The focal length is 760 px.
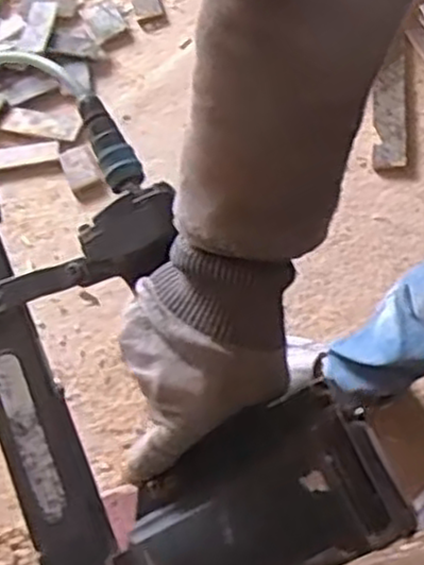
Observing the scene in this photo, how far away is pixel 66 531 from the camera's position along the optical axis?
0.482 metres

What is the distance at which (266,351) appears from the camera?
453mm

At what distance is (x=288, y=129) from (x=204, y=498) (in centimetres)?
21.2

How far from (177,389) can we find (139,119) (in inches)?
48.28

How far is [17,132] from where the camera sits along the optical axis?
1570 millimetres

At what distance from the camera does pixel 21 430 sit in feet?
1.639

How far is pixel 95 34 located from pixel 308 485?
1.487 m

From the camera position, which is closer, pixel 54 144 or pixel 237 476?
pixel 237 476

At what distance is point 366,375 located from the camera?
1.084 meters

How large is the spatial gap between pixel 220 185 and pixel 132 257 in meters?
0.111

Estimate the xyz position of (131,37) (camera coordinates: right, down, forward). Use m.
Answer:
(-0.188, -0.568, 1.703)

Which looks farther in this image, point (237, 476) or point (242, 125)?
point (237, 476)

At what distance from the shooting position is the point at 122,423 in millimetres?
1266

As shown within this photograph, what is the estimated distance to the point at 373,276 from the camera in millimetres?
1345

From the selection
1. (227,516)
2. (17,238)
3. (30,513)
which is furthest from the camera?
(17,238)

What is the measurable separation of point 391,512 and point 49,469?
0.685 feet

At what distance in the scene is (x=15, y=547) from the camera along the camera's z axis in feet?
1.867

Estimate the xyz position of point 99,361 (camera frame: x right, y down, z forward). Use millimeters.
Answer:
(-188, 129, 1306)

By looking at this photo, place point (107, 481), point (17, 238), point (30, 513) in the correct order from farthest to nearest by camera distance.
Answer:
point (17, 238)
point (107, 481)
point (30, 513)

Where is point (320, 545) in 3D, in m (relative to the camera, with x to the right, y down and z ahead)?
(0.057, 0.135, 0.418)

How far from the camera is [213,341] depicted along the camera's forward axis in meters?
0.439

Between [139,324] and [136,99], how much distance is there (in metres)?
1.242

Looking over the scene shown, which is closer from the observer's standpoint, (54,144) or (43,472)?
(43,472)
